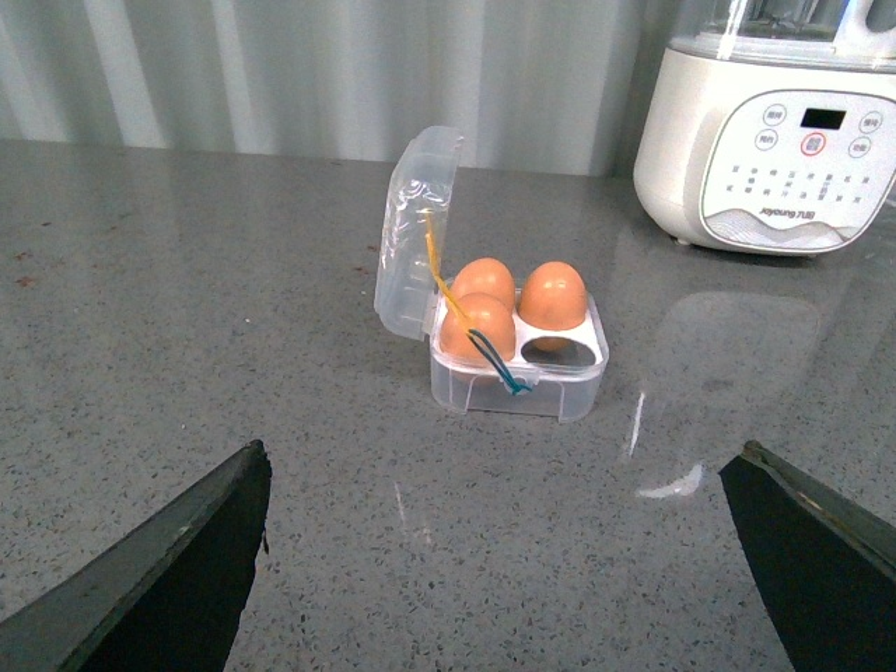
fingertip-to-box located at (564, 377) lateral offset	0.054 m to the right
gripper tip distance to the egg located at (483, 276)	0.243 m
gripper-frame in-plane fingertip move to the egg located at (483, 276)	0.013 m to the right and 0.063 m down
